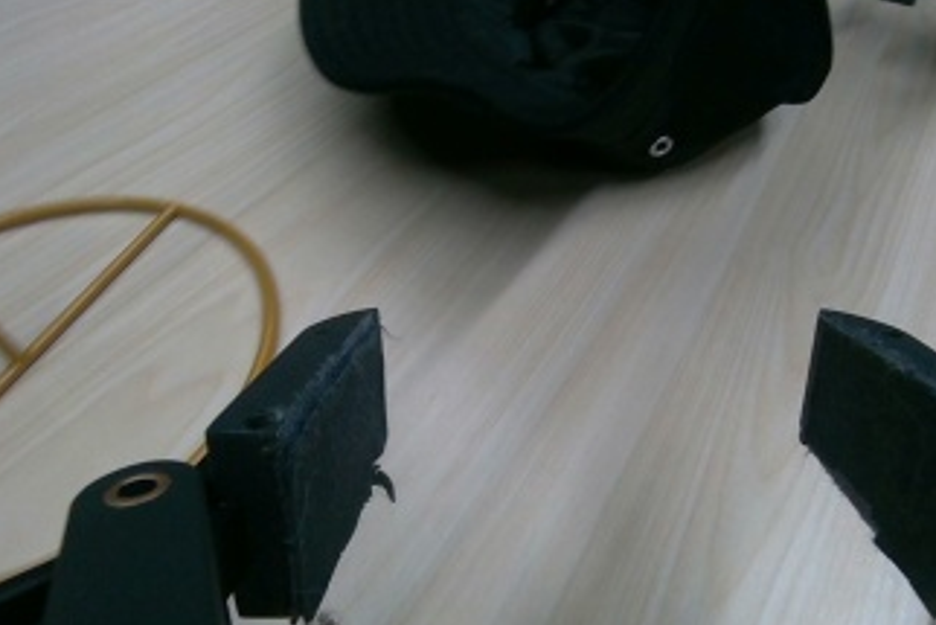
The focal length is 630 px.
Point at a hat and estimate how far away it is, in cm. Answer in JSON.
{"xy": [542, 42], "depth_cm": 31.5}
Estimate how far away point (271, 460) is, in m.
0.066
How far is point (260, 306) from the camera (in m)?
0.228
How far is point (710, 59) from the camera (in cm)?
22.6
